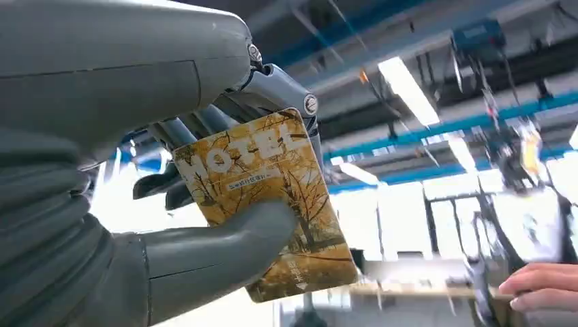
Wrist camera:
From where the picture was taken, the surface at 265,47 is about 2.68 m away.
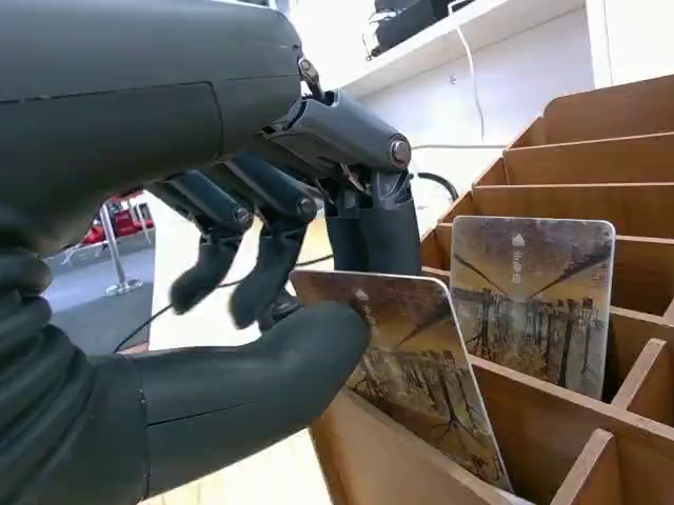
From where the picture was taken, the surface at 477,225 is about 0.12 m away.
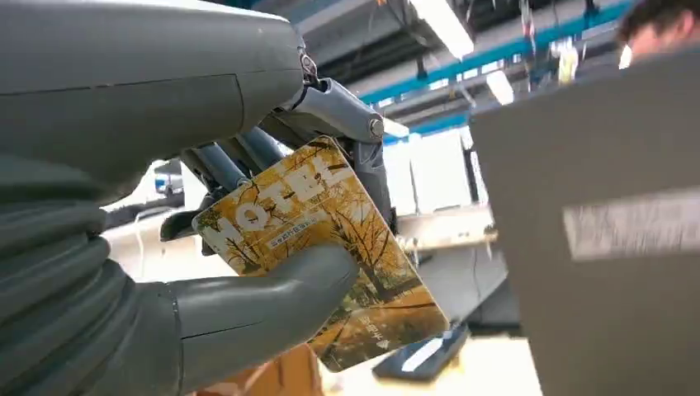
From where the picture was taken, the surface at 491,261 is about 2.30 m away.
